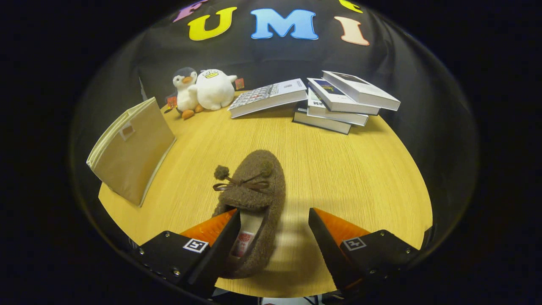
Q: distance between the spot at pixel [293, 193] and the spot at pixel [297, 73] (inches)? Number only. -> 27.1
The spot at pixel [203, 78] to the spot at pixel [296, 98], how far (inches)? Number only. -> 14.0
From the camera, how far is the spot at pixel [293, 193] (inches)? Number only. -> 9.4
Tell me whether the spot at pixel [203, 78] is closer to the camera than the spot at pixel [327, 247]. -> no
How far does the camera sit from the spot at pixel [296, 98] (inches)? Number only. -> 13.3
